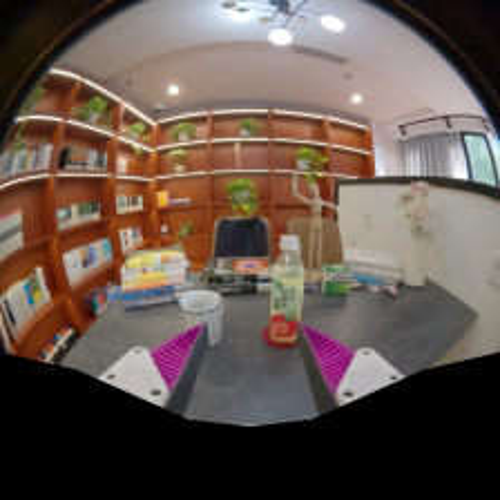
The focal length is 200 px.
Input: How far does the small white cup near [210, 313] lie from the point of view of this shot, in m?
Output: I'd estimate 0.335 meters.
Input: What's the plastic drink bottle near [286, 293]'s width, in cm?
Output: Close to 4.9 centimeters.
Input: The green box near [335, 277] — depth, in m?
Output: Looks like 0.521 meters.
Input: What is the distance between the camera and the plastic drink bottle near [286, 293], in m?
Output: The camera is 0.316 meters from the plastic drink bottle near [286, 293].
